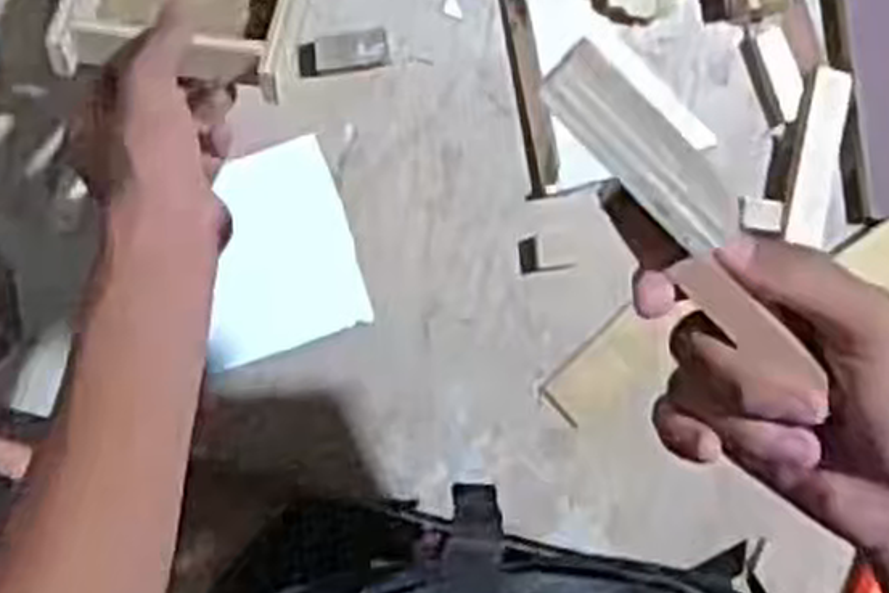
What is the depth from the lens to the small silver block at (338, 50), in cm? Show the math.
Opposite edges: (296, 61), (390, 48)
Real size parallel to the image plane ~ 5.7 cm
Apparent size = sqrt((390 - 296)**2 + (61 - 48)**2) = 95 px
Focal length ~ 1240 px
Distance from the camera = focal length * real size / apparent size = 1240 * 5.7 / 95 = 74.4 cm
